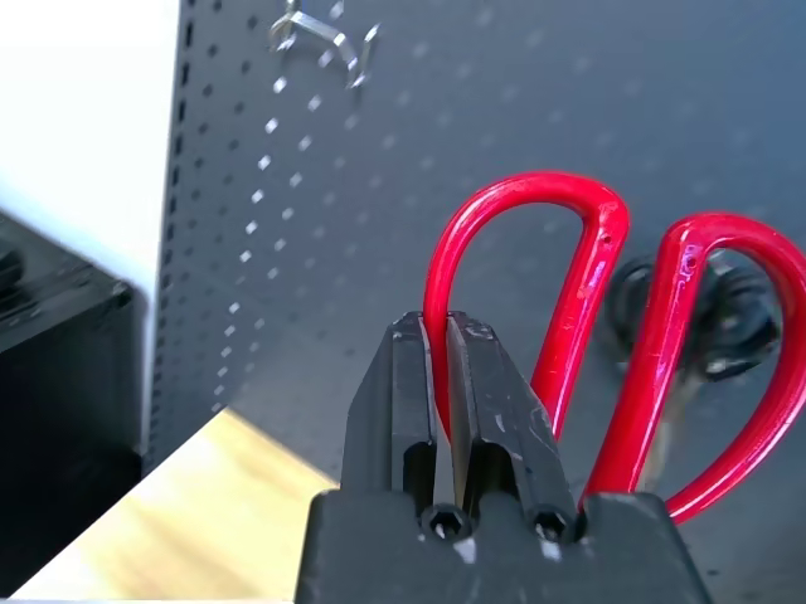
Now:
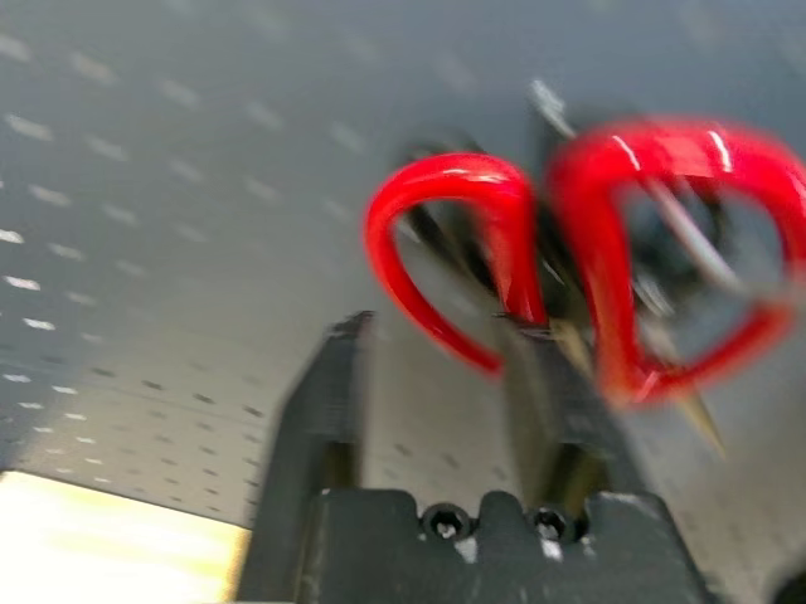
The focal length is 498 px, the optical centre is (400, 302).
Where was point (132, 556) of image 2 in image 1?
[296, 495]
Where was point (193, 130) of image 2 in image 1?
[508, 221]
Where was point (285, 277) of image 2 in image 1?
[518, 316]
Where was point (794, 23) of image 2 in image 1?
out of view
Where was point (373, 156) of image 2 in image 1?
hidden
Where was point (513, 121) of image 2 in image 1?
hidden
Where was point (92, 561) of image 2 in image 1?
[269, 488]
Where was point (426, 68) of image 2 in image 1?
[656, 224]
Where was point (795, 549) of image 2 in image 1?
out of view
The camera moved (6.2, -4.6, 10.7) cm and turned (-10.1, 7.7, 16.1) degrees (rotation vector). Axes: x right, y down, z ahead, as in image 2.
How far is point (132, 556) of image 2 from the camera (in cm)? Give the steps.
In image 1: (296, 495)
Lens distortion: small
Corrected for the turn = (296, 495) rotated by (10.1, -7.7, -16.1) degrees = (277, 434)
Parallax in x = 277 - 132 = 145 px
Pixels from centre = 277 - 400 = -123 px
Depth = (focal length * move right - pixels from centre * move ahead) / parallax = (498 * 6.2 - (-123) * 10.7) / 145 = (3087.6 - (-1316.1)) / 145 = 4403.7 / 145 = 30.4 cm
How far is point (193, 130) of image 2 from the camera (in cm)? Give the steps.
In image 1: (508, 221)
Lens distortion: small
Corrected for the turn = (508, 221) rotated by (10.1, -7.7, -16.1) degrees = (404, 112)
Parallax in x = 404 - 193 = 211 px
Pixels from centre = 404 - 400 = 4 px
Depth = (focal length * move right - pixels from centre * move ahead) / parallax = (498 * 6.2 - 4 * 10.7) / 211 = (3087.6 - 42.8) / 211 = 3044.8 / 211 = 14.4 cm
